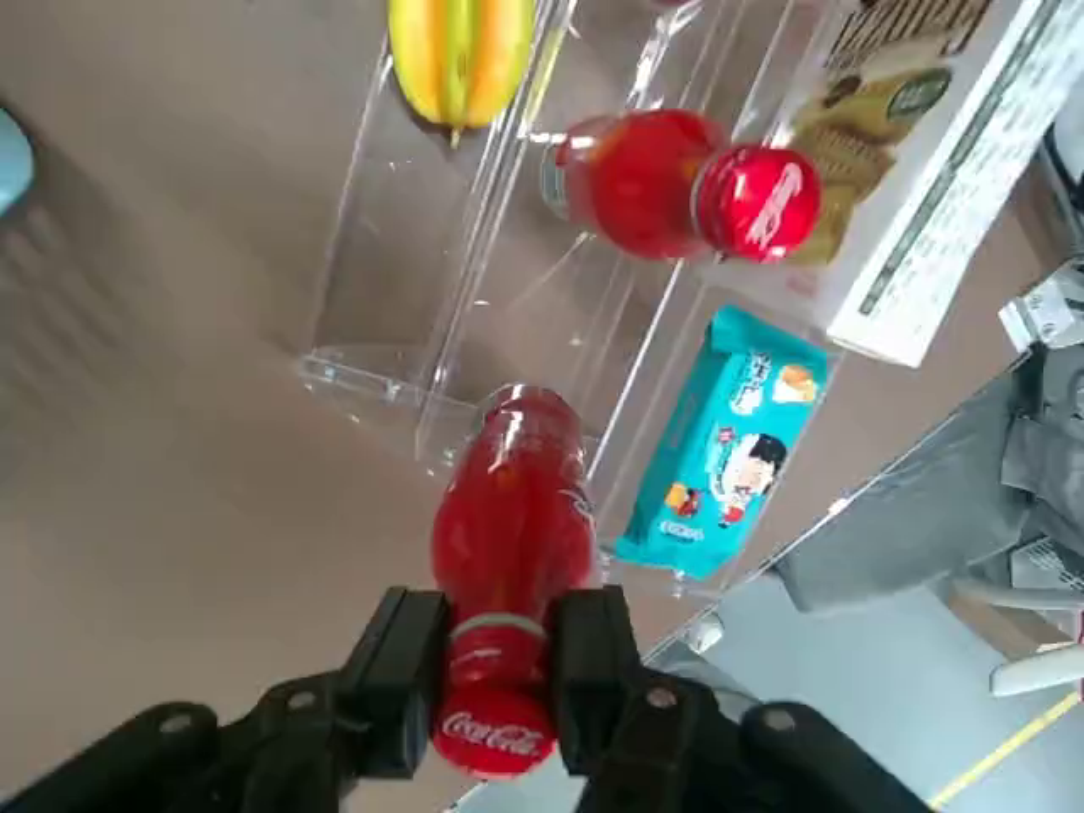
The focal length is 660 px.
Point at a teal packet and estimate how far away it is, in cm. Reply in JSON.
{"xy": [720, 449], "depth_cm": 27.1}
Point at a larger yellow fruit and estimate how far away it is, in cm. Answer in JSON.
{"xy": [458, 51], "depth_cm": 30.7}
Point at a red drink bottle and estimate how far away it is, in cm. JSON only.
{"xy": [514, 517], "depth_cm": 15.5}
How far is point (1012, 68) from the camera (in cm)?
17.0
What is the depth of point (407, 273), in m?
0.402
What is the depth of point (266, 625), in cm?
47.7
